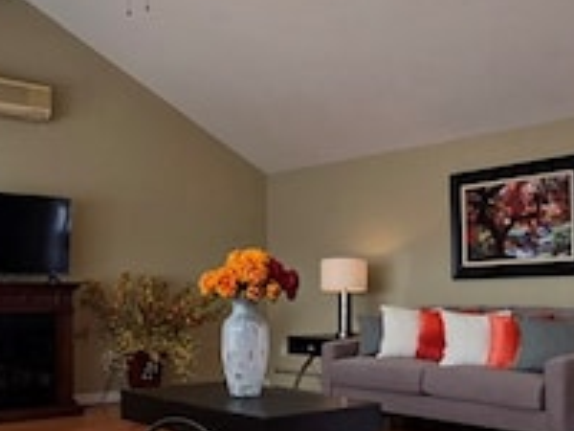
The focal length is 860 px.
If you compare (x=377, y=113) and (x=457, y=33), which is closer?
(x=457, y=33)

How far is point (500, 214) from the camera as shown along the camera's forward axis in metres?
6.07

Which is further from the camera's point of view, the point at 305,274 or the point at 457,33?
the point at 305,274

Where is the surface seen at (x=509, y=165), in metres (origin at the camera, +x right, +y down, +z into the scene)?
(1.55, -0.35, 6.02)

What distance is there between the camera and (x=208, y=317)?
7134 mm

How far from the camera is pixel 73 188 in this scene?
6763 mm

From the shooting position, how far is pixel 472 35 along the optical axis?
5.19 metres

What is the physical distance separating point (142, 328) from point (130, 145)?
153cm

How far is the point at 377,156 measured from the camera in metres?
7.02

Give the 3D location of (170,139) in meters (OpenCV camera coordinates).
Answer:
(-1.00, -0.65, 7.35)

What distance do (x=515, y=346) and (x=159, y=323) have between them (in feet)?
9.41

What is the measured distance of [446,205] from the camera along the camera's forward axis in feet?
21.2

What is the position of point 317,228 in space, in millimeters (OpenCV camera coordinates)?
(262, 113, 7518)

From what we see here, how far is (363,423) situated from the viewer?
344 cm

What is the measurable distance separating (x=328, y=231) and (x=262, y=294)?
3.65 m

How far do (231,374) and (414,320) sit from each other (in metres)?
2.29

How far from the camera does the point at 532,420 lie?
184 inches

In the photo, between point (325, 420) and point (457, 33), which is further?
point (457, 33)

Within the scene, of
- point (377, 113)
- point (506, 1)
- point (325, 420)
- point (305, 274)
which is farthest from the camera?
point (305, 274)

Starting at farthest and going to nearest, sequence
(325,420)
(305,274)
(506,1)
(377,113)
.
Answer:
(305,274)
(377,113)
(506,1)
(325,420)

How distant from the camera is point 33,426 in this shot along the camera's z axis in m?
5.72

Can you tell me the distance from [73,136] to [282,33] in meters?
2.02

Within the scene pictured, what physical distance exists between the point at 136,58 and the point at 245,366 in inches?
147
